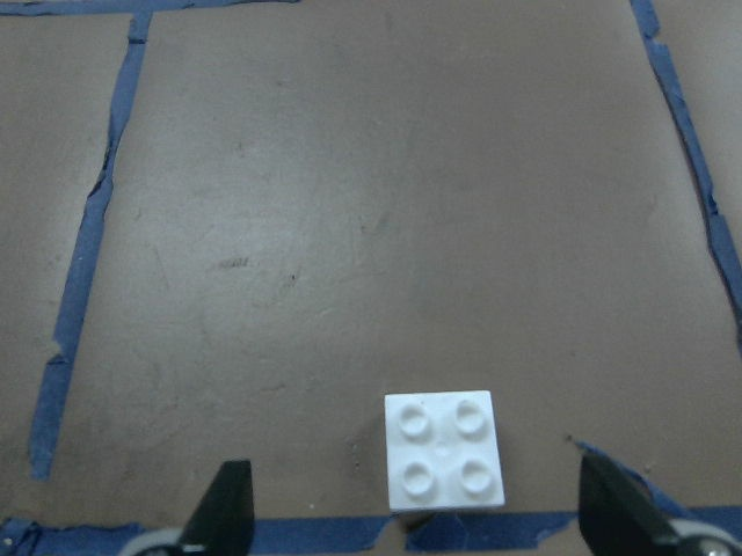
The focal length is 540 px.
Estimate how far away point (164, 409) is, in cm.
18.0
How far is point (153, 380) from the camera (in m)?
0.185
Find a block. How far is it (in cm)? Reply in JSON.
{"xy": [442, 439], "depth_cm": 15.3}
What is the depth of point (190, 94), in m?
0.240
